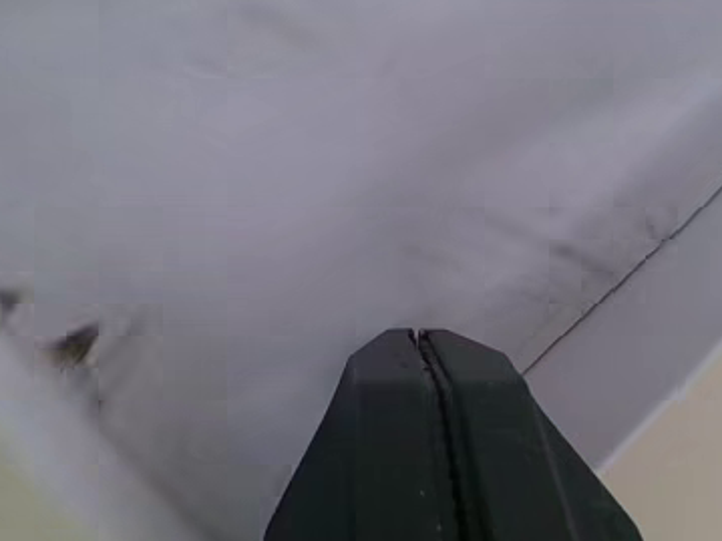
Prompt: Give the depth of the point at (161, 393) relative to the camera. [cm]
Response: 9.0cm

Prompt: Would you say the point at (550, 461) is behind the point at (262, 216), depth-wise, from the camera's view?
Response: No

Prompt: How far into the scene is the point at (264, 21), counting from the camera, in cm?
Response: 9.9cm

Prompt: Along the viewing direction, how far away is the point at (190, 348), in cm?
Response: 9.2cm

Prompt: Depth of the point at (608, 75) from the viewer, in cm?
Response: 11.4cm

